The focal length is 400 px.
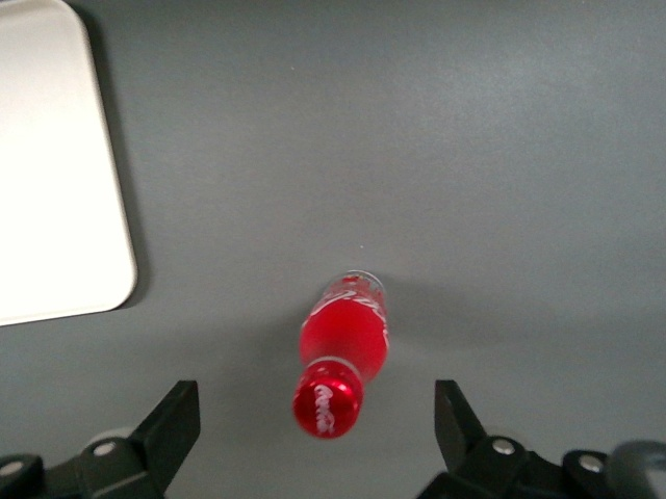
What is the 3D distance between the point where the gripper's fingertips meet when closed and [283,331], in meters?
0.187

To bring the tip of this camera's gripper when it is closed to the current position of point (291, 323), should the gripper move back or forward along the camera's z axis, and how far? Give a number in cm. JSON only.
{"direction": "forward", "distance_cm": 18.2}

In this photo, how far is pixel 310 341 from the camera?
0.197 m

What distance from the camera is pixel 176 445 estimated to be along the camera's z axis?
0.123 m

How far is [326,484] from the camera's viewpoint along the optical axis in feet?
1.144

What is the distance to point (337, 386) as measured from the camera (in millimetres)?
147

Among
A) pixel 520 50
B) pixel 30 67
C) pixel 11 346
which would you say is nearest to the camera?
pixel 520 50

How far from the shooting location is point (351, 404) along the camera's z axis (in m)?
0.146

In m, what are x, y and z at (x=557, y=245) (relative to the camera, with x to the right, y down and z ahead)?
(0.174, -0.003, 0.315)

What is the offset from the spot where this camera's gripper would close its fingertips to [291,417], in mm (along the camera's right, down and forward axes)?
(-30, 91, 190)

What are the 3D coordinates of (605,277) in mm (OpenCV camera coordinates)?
(212, 21, 315)

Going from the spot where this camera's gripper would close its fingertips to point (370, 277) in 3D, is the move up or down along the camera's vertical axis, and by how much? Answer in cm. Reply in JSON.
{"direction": "up", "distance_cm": 3.1}

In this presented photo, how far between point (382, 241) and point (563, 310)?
6.12 inches

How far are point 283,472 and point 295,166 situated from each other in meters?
0.265

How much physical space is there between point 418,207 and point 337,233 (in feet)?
0.224

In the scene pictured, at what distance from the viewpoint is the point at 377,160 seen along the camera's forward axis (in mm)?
319

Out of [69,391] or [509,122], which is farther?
[69,391]

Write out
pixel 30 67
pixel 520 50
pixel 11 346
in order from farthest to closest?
pixel 11 346
pixel 30 67
pixel 520 50

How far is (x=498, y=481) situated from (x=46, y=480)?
0.343 ft

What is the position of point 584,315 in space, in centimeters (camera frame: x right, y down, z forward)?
(19.8, 5.3, 31.9)

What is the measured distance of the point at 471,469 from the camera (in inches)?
3.39

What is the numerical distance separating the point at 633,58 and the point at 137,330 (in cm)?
45.2

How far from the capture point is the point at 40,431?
1.192 feet

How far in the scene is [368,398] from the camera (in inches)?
13.31

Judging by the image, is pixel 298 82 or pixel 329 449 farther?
pixel 329 449

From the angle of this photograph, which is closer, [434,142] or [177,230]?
[434,142]

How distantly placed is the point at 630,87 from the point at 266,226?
0.981 ft
